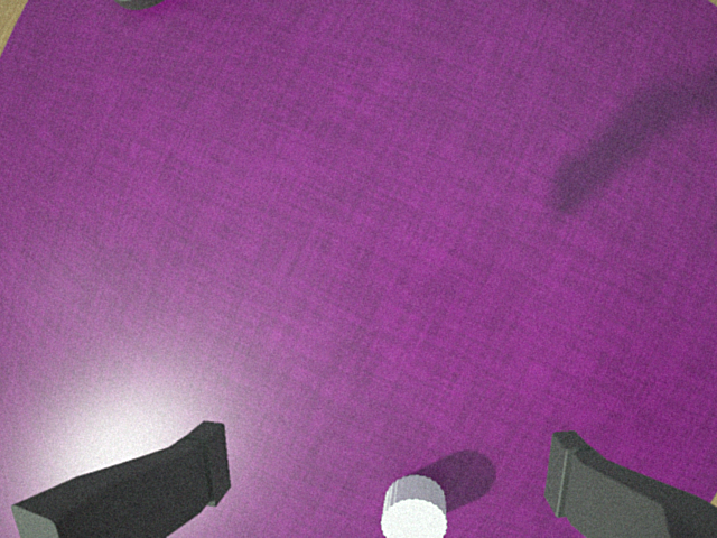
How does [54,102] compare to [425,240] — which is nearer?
[425,240]

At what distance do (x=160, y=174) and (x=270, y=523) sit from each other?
0.850 feet

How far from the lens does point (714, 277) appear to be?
9.39 inches

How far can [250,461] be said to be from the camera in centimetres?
29.0

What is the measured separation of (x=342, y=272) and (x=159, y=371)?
15.1 centimetres

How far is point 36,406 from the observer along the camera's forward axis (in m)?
0.320

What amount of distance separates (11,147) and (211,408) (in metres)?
0.291

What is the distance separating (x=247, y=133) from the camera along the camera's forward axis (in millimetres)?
280

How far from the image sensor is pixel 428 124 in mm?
263

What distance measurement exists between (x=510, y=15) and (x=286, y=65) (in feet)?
0.494

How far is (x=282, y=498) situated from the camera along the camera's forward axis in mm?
288

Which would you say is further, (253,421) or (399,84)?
(253,421)

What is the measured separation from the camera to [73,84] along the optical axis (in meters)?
0.301

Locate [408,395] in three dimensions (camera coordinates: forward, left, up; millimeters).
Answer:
(272, -30, -78)

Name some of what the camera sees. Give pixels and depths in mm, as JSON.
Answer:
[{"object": "cap", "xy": [415, 509], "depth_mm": 243}]

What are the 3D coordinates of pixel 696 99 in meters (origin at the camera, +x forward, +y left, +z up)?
(0.234, -0.229, 0.118)

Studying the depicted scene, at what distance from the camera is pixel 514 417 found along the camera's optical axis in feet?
0.863
